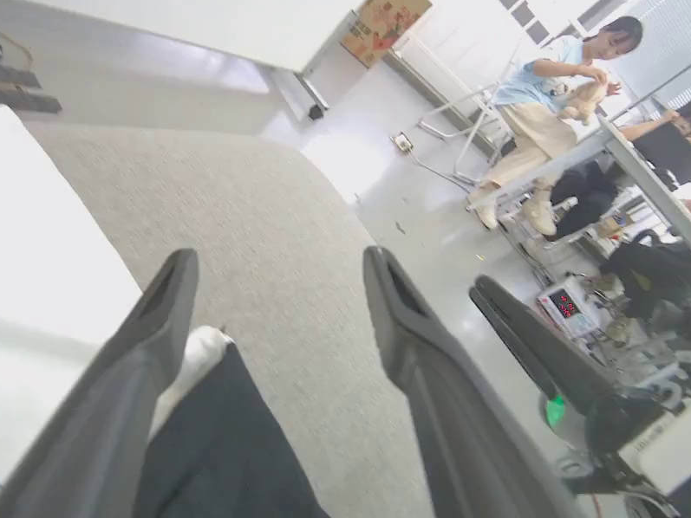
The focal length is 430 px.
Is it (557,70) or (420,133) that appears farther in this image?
(420,133)

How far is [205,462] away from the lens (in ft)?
0.814

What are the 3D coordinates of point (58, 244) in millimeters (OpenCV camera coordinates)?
(-187, -9, 251)

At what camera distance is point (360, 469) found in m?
0.356

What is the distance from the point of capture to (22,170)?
0.855 ft

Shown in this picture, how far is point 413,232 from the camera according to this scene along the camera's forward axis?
5.506ft

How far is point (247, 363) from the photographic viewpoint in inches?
12.79

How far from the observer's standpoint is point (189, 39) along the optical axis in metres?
1.082

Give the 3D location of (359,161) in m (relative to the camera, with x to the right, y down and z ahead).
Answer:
(0.051, -0.383, 1.680)

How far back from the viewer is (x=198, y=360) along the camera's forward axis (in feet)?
0.915

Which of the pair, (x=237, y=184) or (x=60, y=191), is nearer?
(x=60, y=191)

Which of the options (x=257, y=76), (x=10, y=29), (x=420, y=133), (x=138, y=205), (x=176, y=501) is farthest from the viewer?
(x=420, y=133)

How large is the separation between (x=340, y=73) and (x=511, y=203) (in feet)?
3.956

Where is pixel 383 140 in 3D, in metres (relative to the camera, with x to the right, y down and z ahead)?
(0.174, -0.557, 2.032)

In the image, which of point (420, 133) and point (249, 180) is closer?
point (249, 180)

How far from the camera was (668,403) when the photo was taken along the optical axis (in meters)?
0.250

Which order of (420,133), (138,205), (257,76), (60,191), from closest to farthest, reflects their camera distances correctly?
(60,191)
(138,205)
(257,76)
(420,133)

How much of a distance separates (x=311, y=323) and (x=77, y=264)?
22.4 centimetres

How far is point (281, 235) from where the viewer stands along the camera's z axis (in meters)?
0.466

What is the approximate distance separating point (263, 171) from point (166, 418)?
0.353 meters

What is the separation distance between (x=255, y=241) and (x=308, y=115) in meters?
1.299

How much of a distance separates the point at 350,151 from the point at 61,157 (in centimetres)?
145.6

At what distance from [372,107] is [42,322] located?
7.091 feet
